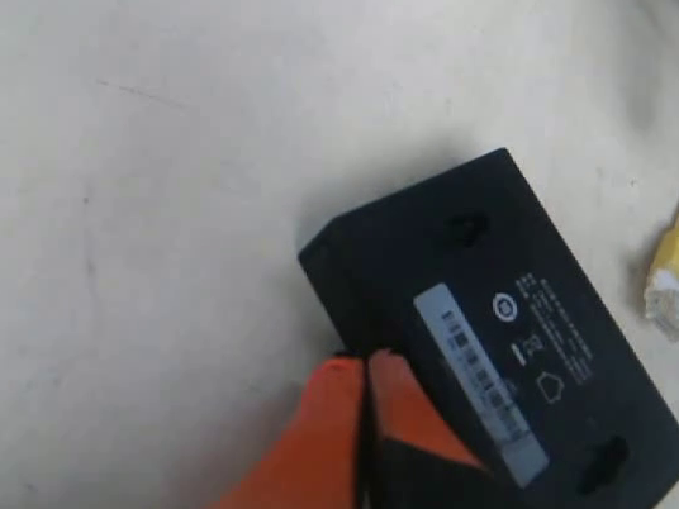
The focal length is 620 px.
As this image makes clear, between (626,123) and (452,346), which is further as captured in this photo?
(626,123)

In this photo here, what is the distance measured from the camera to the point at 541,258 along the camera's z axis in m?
0.139

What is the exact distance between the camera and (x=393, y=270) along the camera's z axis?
4.75 inches

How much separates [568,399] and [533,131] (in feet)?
0.307

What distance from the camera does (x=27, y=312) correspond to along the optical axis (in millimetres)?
120

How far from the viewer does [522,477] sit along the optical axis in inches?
4.62

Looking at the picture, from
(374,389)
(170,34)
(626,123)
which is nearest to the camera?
(374,389)

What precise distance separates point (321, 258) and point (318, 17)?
81 mm

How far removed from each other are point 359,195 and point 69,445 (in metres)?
0.084

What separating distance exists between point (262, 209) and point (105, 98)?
0.042 metres

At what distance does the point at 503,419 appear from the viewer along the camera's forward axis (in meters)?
0.120

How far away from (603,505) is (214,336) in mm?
84

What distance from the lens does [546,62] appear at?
0.206 m

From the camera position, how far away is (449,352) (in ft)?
0.395

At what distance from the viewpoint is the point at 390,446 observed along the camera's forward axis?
0.084 metres

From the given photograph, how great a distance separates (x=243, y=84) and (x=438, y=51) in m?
0.066

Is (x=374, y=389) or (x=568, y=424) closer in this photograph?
(x=374, y=389)

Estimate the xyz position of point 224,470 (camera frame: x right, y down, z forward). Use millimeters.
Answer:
(-22, 41, 123)

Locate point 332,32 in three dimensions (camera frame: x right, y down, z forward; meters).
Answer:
(-0.002, -0.062, 0.173)

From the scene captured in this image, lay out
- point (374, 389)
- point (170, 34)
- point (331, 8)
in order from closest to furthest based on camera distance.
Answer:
1. point (374, 389)
2. point (170, 34)
3. point (331, 8)

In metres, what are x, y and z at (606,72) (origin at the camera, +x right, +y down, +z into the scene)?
(0.094, -0.064, 0.217)

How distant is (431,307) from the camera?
0.401 ft
